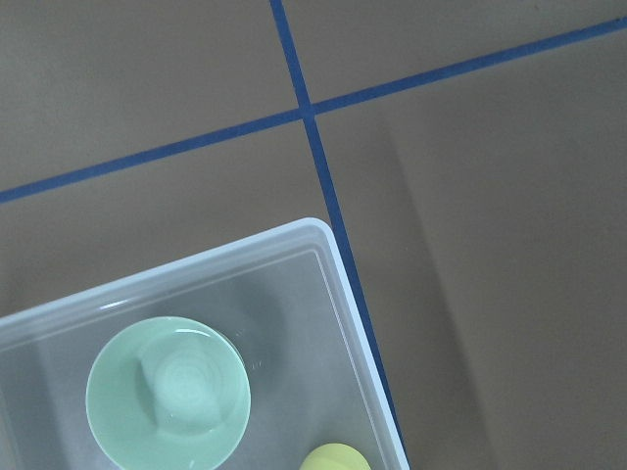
At which pixel can you see a bowl, and how far away, in inches?
Answer:
x=168, y=393, 14 in
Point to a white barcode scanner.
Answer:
No white barcode scanner in this image.
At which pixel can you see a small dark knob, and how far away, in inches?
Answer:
Not in frame.
